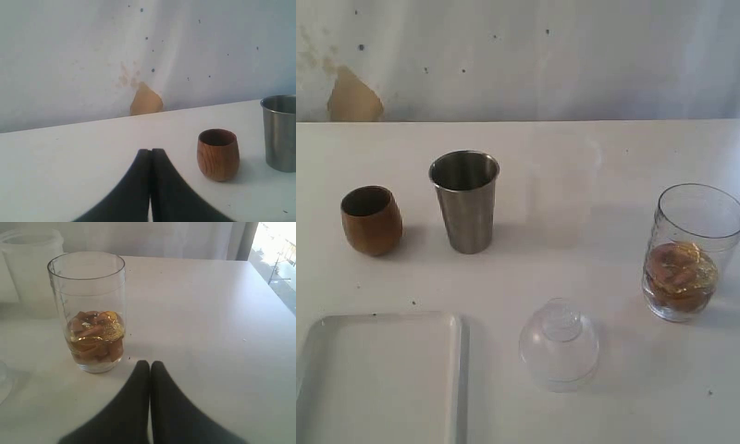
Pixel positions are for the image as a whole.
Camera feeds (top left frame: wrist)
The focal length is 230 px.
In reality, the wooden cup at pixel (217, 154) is 7.2 cm wide.
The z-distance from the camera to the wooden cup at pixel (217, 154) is 38.7 cm.
